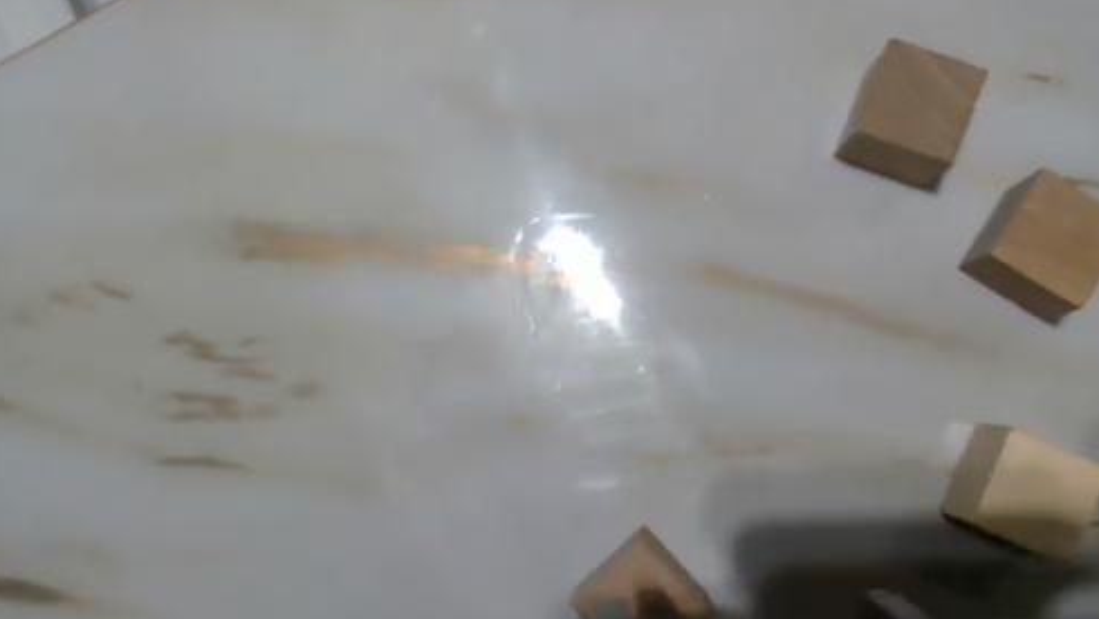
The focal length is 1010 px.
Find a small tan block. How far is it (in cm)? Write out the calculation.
Pixel: (1041, 254)
Opposite edges: (1012, 302), (1080, 191)
Size in the image = sqrt((1080 - 1012)**2 + (302 - 191)**2) = 130 px
True size ~ 3.7 cm
Distance = focal length * true size / size in the image = 1010 * 3.7 / 130 = 28.7 cm
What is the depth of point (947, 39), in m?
0.320
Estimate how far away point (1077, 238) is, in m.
0.286
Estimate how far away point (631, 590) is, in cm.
31.1
